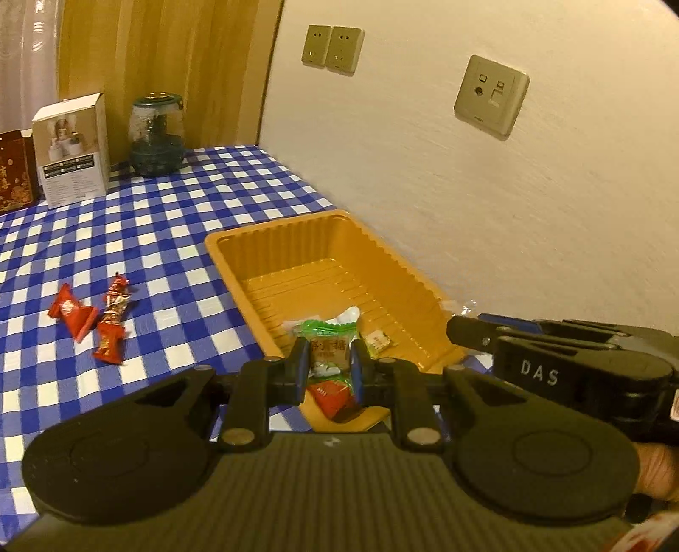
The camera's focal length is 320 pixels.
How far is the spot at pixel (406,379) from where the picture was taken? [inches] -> 3.5 in.
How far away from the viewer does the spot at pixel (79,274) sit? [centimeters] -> 34.2 cm.
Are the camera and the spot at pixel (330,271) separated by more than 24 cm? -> Yes.
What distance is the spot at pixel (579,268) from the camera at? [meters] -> 0.288 m.
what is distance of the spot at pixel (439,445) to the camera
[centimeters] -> 5.6 cm.
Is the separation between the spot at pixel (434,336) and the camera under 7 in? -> No.
